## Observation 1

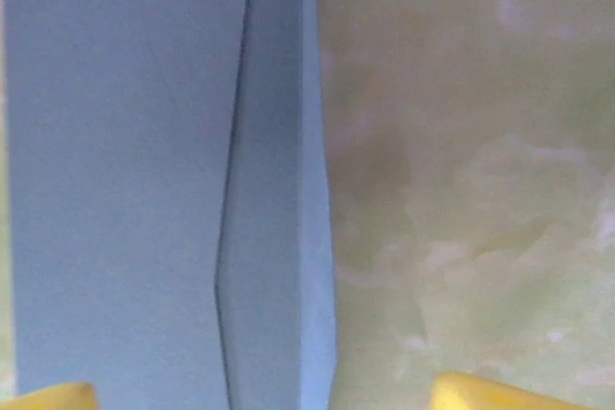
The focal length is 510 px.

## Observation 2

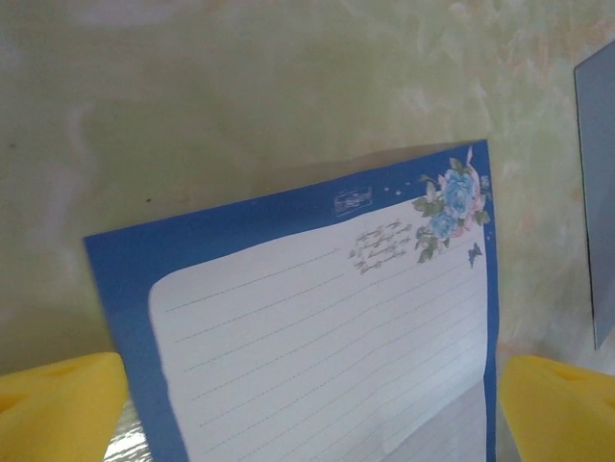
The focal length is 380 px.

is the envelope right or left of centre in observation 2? right
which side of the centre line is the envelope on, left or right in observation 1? left
